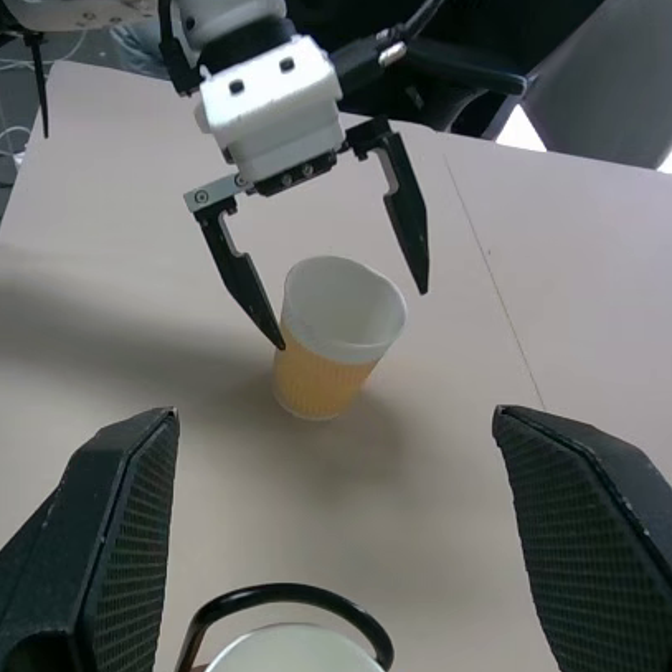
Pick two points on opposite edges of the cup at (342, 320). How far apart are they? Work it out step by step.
Actual size ≈ 9.7 cm
Endpoints: (328, 418), (351, 262)
Size in pixels = sqrt((351 - 328)^2 + (418 - 262)^2) = 158 px
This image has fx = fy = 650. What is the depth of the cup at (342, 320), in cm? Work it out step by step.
Depth = focal length * actual size / size in pixels = 650 * 9.7 / 158 = 39.9 cm
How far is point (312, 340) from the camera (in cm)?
35.5
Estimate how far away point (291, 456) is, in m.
0.388
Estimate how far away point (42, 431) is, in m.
0.365
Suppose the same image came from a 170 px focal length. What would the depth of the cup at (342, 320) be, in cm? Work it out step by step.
Depth = focal length * actual size / size in pixels = 170 * 9.7 / 158 = 10.4 cm
